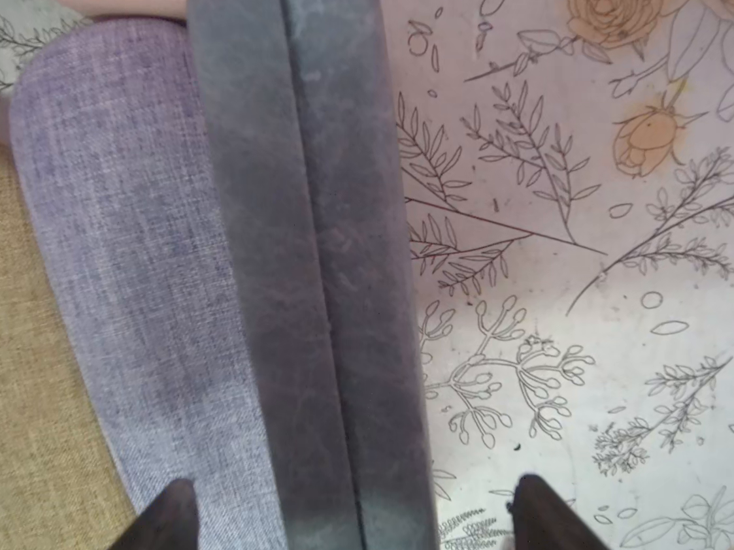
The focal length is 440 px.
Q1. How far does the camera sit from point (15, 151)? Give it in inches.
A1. Measured from the camera, point (15, 151) is 4.3 inches away.

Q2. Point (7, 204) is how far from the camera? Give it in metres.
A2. From where the picture was taken, point (7, 204) is about 0.112 metres away.

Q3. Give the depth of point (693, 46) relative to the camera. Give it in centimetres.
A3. The range from the camera to point (693, 46) is 12.8 centimetres.

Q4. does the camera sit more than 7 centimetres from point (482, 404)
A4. Yes

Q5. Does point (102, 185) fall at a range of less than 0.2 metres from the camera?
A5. Yes

